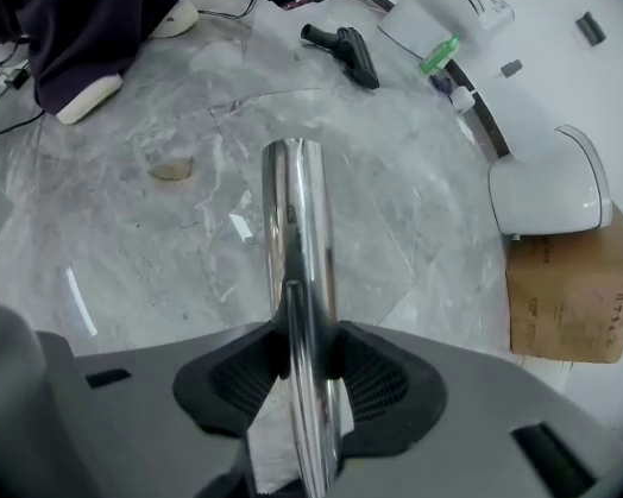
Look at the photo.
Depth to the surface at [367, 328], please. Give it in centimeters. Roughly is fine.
10 cm.
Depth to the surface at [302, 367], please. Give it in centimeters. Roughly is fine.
9 cm.
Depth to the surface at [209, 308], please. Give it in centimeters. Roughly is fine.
18 cm.
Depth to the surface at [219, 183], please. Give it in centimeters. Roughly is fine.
20 cm.
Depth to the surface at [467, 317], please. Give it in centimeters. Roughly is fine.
38 cm.
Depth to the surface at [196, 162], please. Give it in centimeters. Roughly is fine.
18 cm.
